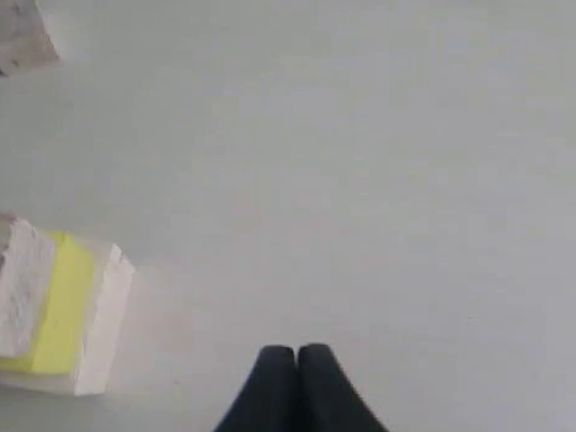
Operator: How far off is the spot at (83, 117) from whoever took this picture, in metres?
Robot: Somewhere near 0.418 metres.
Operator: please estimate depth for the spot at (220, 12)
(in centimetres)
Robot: It's 45.3 centimetres away.
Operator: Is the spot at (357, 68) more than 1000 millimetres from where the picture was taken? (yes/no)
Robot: no
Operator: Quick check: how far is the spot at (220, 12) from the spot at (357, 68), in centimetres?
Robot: Looks like 10.9 centimetres.
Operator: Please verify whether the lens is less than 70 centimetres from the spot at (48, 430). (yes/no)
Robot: yes
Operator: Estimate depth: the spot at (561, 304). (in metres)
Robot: I'd estimate 0.416 metres.
